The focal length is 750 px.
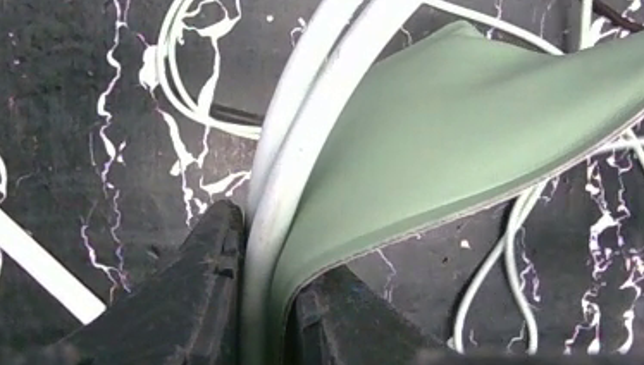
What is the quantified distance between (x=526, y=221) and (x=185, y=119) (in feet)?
0.592

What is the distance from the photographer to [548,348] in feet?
1.356

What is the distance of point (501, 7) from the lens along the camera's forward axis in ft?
1.162

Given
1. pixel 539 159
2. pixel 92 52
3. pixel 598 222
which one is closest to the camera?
pixel 539 159

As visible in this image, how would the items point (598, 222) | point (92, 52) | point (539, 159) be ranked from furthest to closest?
point (598, 222)
point (92, 52)
point (539, 159)

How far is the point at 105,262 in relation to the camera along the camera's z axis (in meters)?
0.360

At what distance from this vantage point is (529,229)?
391 millimetres

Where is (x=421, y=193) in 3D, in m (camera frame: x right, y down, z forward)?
(0.013, 0.001, 0.104)

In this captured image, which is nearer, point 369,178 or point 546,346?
point 369,178

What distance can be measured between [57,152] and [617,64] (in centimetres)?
28.6

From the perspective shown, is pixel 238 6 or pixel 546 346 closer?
pixel 238 6

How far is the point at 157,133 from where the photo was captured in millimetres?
346

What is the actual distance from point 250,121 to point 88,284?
0.113 metres

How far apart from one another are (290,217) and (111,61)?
0.248 metres

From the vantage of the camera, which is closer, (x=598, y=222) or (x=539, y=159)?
(x=539, y=159)

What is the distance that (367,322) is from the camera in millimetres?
89

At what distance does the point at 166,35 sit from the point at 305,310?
261 millimetres

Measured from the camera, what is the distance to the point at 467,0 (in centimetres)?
35.1

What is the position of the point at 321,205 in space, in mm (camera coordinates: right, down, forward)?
(0, 3, 109)

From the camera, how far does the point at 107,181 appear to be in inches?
13.72

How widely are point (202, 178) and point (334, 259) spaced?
0.846 feet

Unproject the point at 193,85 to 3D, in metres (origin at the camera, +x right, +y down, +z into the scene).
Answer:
(-0.060, -0.045, 0.342)

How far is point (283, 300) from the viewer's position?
0.106 m
